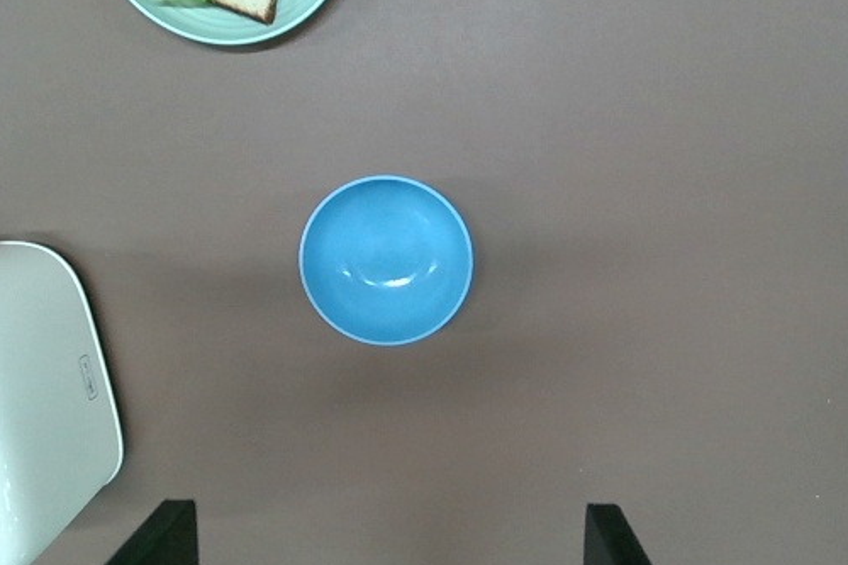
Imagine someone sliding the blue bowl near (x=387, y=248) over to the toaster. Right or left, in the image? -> left
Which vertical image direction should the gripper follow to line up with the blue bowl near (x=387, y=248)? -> up
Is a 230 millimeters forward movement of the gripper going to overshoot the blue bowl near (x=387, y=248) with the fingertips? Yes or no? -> No.
